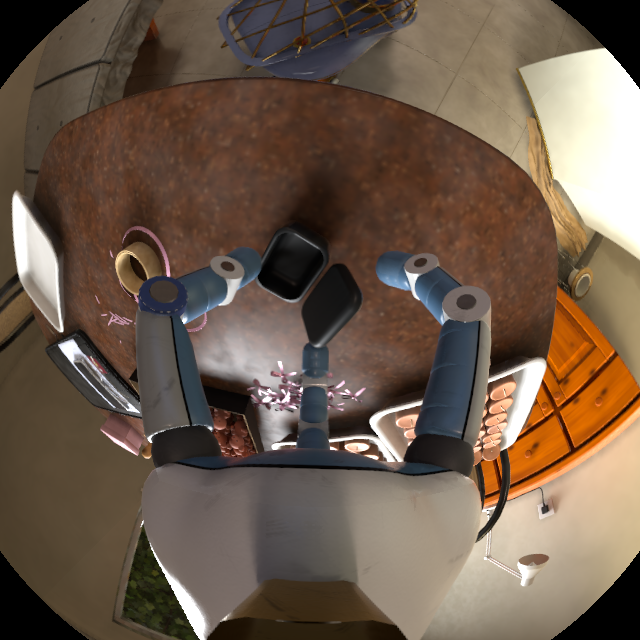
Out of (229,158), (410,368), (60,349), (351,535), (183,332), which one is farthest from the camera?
(60,349)

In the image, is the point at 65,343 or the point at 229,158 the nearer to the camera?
the point at 229,158

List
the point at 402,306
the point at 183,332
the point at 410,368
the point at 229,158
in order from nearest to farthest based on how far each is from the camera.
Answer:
1. the point at 183,332
2. the point at 229,158
3. the point at 402,306
4. the point at 410,368

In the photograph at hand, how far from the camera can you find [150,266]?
15.7 cm

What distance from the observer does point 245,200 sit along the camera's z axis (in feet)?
0.446

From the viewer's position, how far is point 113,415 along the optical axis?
499 mm

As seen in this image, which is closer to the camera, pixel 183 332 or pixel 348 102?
pixel 183 332

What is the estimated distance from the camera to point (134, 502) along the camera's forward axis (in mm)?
938

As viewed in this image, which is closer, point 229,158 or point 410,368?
point 229,158

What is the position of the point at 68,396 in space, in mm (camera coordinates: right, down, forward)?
(-2145, 652, 1127)

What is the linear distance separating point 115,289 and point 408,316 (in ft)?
0.972

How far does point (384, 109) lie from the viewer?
3.68 inches

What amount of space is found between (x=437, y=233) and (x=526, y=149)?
42.75 inches

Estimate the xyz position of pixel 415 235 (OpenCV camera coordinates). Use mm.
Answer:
(62, -55, 140)

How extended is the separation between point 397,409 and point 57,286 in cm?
43.8

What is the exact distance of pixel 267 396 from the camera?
0.262m

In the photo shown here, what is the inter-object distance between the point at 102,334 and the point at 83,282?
0.300 ft

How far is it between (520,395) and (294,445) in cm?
32.3

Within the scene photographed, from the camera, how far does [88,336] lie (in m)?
0.257

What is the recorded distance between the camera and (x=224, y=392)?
270 mm

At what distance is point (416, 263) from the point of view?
0.319ft

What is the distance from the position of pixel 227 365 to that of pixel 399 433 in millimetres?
241

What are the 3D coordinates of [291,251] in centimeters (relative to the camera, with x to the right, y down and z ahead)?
(-1.9, -4.6, 15.3)
